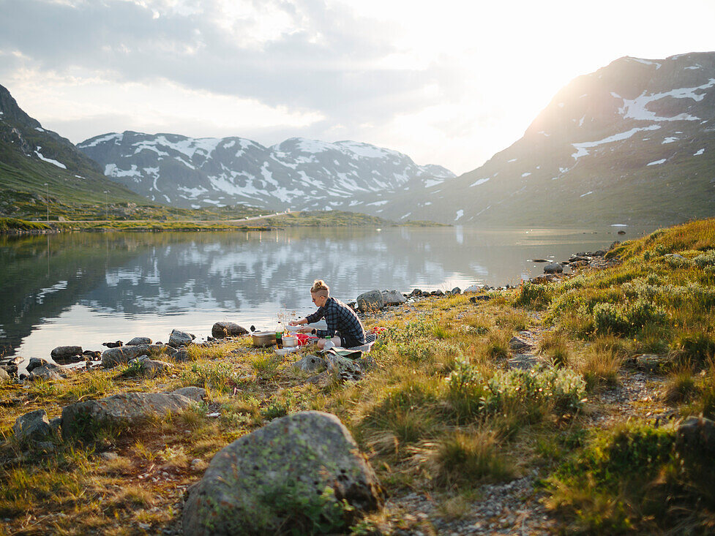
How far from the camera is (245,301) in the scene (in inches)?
973

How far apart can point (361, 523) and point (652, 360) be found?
18.7 ft

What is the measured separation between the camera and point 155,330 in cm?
1831

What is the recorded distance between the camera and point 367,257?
49.1m

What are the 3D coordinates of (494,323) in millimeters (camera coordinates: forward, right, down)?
(12124, 4140, 1694)

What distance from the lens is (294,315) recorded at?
19.8m

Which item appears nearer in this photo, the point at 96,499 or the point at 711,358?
the point at 96,499

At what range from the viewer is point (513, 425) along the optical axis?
4874 mm

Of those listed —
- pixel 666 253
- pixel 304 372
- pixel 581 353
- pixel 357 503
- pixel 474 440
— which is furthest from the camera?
pixel 666 253

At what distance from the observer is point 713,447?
3535 mm

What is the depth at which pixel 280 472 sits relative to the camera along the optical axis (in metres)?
3.85

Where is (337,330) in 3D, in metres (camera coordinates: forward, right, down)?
(11.04, -0.56, 1.74)

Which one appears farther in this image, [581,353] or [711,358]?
[581,353]

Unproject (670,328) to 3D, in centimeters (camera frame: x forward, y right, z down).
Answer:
(772, 599, 117)

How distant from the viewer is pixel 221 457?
4.04m

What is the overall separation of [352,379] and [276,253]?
4668 cm

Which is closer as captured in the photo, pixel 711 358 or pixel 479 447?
pixel 479 447

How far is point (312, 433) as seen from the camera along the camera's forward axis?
410cm

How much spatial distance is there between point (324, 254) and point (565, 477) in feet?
159

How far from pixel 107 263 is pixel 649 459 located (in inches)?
1835

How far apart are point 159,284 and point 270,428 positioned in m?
29.5

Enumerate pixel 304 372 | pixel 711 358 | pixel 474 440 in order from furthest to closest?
pixel 304 372 → pixel 711 358 → pixel 474 440

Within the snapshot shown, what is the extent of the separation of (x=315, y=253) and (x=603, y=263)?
3364 cm
